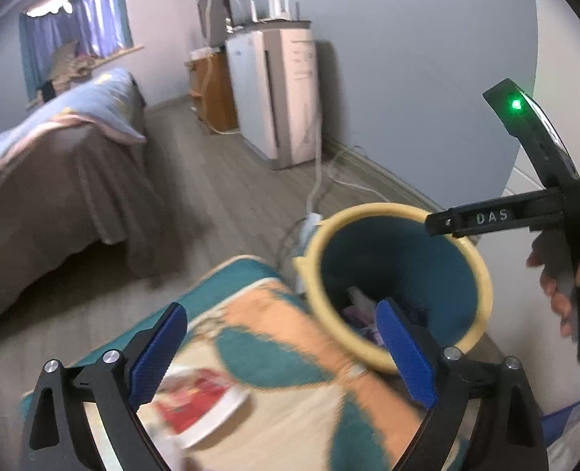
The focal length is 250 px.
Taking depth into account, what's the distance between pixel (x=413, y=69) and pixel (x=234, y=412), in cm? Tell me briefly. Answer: Best guess: 81.7 cm.
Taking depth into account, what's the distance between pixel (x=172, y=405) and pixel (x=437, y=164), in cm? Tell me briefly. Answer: Best guess: 78.2 cm.
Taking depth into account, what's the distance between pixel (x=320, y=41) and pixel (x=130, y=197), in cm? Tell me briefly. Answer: Best guess: 89.1 cm.
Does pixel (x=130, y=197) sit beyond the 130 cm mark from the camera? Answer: No
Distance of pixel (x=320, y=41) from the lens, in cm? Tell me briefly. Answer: Close to 74.9 cm.
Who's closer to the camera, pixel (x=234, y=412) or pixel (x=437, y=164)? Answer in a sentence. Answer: Pixel (x=234, y=412) is closer to the camera.
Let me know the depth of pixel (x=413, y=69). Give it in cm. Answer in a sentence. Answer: That's 50.8 cm.
